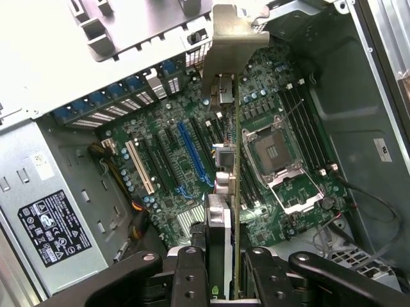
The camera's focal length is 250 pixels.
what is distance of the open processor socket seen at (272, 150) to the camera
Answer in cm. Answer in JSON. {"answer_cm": 40.0}
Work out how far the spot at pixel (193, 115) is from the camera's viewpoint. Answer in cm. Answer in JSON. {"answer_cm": 39.1}
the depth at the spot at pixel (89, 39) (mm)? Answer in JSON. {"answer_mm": 361}
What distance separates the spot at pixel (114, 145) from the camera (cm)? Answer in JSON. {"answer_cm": 37.5}
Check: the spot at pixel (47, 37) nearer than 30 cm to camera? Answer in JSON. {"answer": false}
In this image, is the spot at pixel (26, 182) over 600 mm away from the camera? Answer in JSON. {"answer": false}
